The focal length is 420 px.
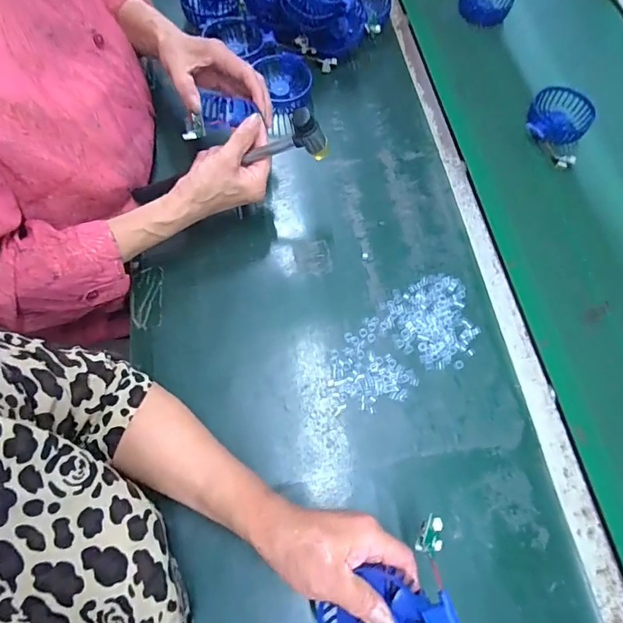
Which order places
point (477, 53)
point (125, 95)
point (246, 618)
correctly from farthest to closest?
point (477, 53), point (125, 95), point (246, 618)

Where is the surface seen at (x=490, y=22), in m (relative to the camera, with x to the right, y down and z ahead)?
(0.305, -0.492, 0.723)

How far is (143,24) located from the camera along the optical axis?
526mm

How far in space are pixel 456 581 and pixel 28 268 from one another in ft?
1.60

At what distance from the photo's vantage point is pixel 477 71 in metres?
0.79

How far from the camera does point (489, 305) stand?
1.632 ft

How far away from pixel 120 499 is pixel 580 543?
0.42 metres

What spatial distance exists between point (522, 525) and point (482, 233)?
0.34 metres

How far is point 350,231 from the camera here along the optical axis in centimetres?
53.3

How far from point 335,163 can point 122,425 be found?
0.41 meters

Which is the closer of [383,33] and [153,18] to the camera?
[153,18]

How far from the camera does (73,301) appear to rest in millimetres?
442

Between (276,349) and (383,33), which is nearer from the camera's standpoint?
(276,349)

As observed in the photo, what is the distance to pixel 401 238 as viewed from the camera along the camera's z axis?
52.8cm

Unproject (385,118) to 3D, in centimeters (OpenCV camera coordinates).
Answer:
(10.7, -27.8, 61.1)

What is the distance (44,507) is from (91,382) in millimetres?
139

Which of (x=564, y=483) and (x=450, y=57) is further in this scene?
(x=450, y=57)

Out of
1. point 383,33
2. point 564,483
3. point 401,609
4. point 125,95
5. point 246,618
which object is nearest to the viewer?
point 401,609

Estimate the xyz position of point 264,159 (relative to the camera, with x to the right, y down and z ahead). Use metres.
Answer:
(-0.051, -0.169, 0.476)

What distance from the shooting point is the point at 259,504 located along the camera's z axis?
0.34m

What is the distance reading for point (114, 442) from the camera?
0.36 m

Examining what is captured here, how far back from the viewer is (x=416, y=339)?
47.3 cm

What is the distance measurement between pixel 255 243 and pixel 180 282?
102mm
